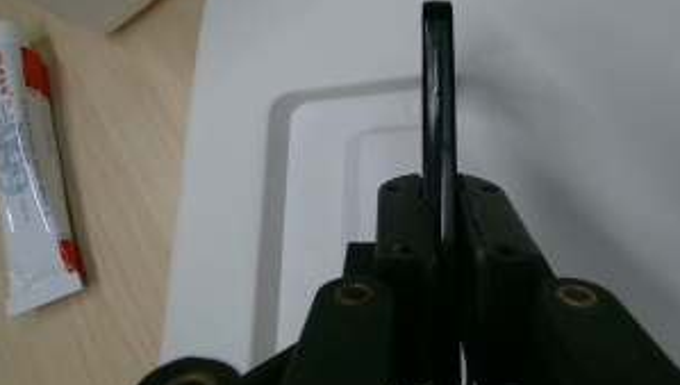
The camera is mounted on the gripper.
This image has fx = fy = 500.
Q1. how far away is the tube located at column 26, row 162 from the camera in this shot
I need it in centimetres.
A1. It's about 22 cm away.

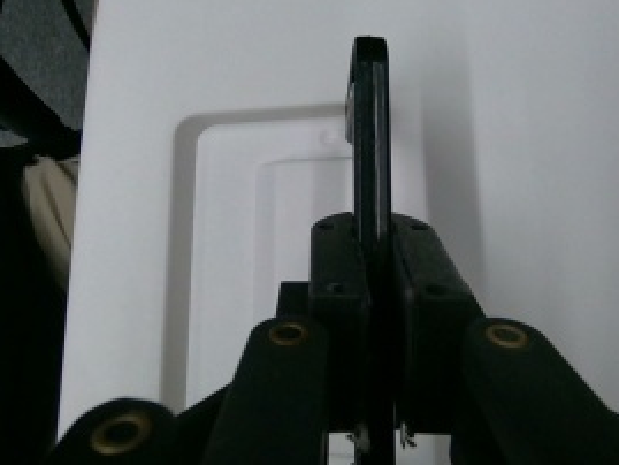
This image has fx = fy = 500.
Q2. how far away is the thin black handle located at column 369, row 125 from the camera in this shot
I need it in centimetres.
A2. It's about 9 cm away.

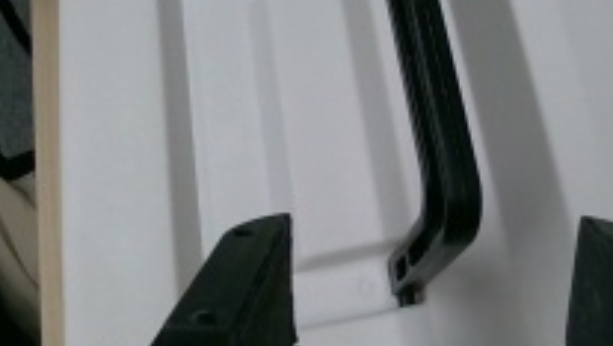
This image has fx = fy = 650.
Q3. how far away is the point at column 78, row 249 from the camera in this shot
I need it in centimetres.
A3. It's about 17 cm away.

